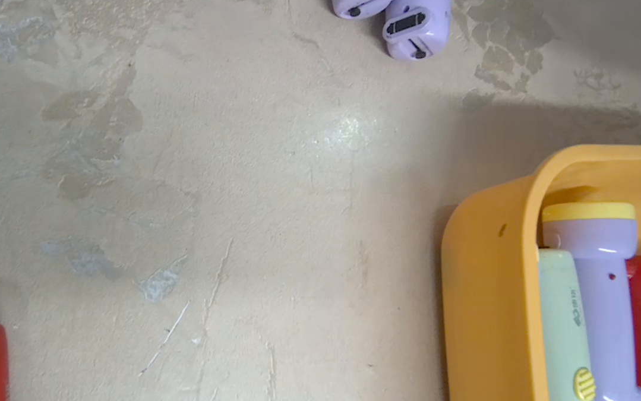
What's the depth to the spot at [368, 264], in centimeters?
~25.3 centimeters.
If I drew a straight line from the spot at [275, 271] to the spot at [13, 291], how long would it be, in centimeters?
~13.3 centimeters.
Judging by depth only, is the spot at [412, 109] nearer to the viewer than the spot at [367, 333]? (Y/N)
N.
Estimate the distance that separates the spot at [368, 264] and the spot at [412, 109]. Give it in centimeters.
~10.3 centimeters.
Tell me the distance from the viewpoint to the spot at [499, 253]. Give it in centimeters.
~22.3 centimeters.
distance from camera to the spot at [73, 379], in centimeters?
~16.6 centimeters.
